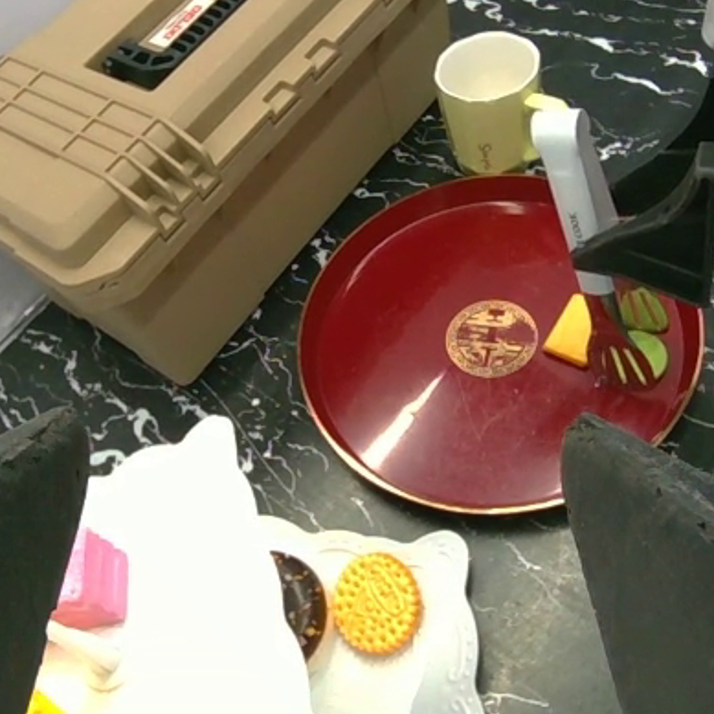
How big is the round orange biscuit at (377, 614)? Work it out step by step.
True span ≈ 4.7 cm
Endpoints: (377, 553), (377, 654)
Span in the image = 654 − 553 = 101 px
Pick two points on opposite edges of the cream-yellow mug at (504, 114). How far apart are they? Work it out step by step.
True span ≈ 11.4 cm
Endpoints: (475, 36), (524, 167)
Span in the image = √((524 − 475)² + (167 − 36)²) = 140 px
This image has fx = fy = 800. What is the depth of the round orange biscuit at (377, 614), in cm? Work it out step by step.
Depth = focal length × true span / span in the image = 800 × 4.7 / 101 = 37.2 cm
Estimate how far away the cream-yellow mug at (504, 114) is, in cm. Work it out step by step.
Depth = focal length × true span / span in the image = 800 × 11.4 / 140 = 65.1 cm
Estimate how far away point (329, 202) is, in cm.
71.2
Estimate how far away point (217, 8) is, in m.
0.582
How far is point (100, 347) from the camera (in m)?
0.718
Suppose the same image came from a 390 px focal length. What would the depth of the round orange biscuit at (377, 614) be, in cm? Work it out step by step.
Depth = focal length × true span / span in the image = 390 × 4.7 / 101 = 18.1 cm
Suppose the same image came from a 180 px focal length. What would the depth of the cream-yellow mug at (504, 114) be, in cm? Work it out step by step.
Depth = focal length × true span / span in the image = 180 × 11.4 / 140 = 14.7 cm
